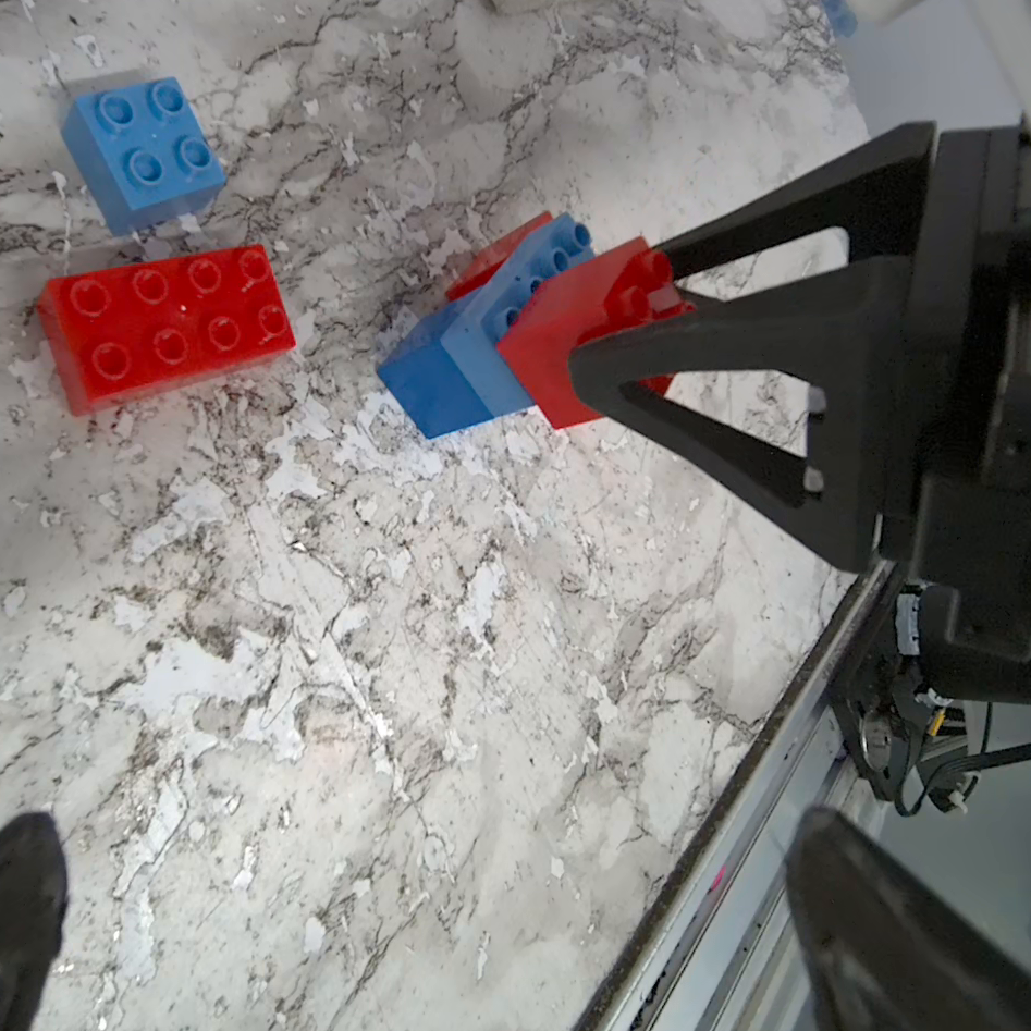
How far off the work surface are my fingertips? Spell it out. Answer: One hundred thirty-three millimetres.
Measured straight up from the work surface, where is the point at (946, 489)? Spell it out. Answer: One hundred seventy-one millimetres.
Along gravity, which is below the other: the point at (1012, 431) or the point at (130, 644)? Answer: The point at (130, 644).
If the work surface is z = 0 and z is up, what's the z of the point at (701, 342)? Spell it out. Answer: One hundred thirty-four millimetres.
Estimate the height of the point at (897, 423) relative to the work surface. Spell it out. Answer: One hundred sixty-four millimetres.
